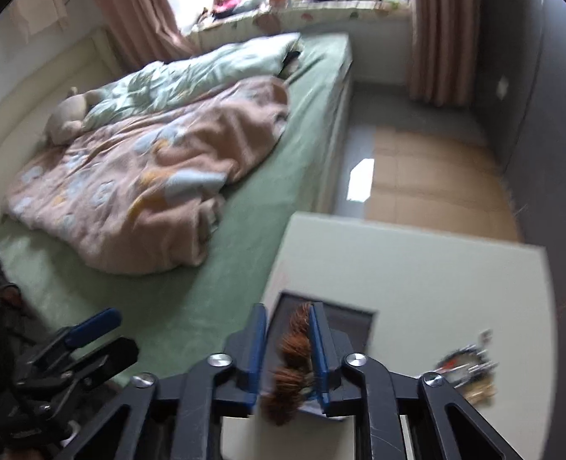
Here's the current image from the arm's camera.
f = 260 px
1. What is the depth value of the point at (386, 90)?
About 1443 mm from the camera.
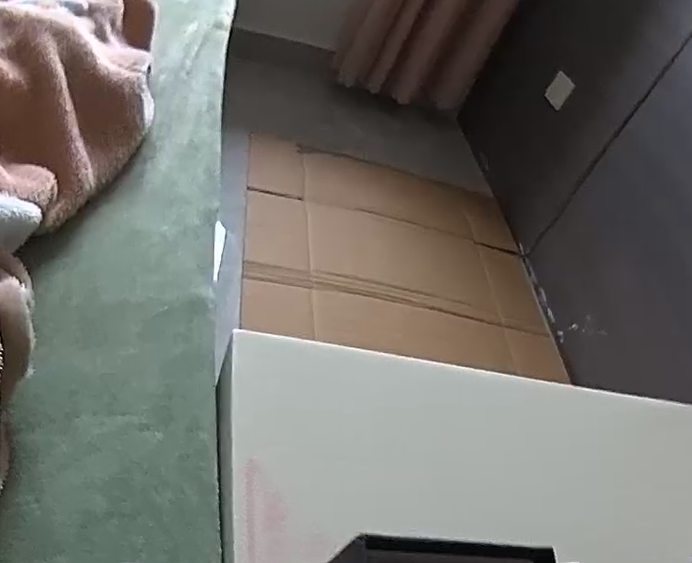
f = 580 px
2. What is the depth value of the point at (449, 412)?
About 360 mm from the camera.
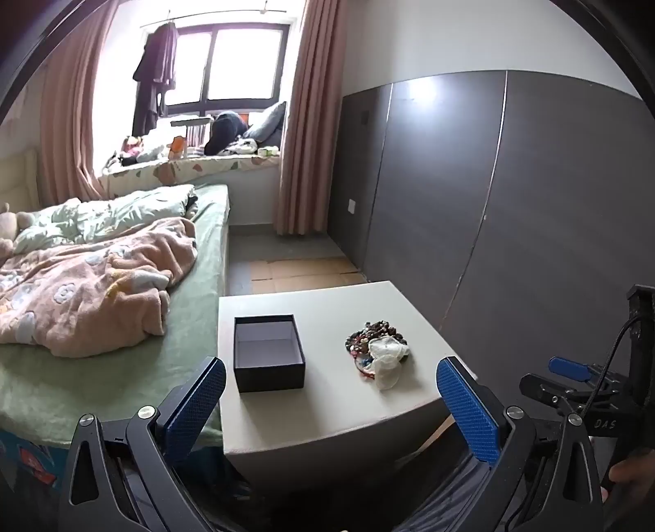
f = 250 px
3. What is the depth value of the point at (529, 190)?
About 519 mm from the camera.
